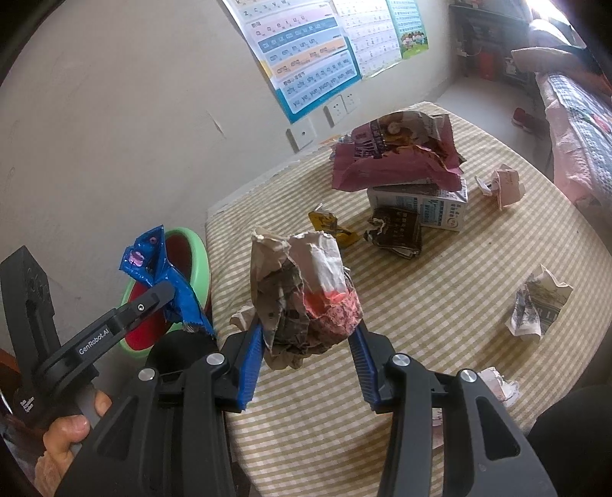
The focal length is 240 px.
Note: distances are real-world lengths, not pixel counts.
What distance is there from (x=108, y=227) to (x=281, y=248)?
57.7 cm

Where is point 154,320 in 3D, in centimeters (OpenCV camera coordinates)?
(-33.2, 13.5, 42.2)

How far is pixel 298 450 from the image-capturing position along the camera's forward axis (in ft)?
0.57

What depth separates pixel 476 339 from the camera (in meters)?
0.17

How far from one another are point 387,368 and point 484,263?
211mm

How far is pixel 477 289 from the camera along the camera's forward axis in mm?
192

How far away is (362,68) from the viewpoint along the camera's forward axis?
673 millimetres

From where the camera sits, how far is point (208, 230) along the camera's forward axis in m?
0.39

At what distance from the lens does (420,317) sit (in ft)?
0.67

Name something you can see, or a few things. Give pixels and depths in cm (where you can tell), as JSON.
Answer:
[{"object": "small pinkish scrap", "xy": [505, 184]}, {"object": "paper ball", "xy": [539, 306]}, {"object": "pink bag", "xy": [394, 153], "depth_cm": 18.6}, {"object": "dark wrapper", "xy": [398, 237], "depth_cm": 23.0}, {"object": "yellow wrapper", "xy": [329, 226]}, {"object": "white carton", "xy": [421, 207], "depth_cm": 22.5}]

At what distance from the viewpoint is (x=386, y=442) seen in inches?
6.06

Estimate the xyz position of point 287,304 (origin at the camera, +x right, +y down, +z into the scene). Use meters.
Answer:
(-0.008, 0.019, 0.094)

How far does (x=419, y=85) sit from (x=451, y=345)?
1398 millimetres

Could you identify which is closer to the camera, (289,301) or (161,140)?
(289,301)

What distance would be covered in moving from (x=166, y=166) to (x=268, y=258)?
0.54 meters

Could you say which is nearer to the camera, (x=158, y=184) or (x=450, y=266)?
(x=450, y=266)

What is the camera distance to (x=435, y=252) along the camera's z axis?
0.23 metres
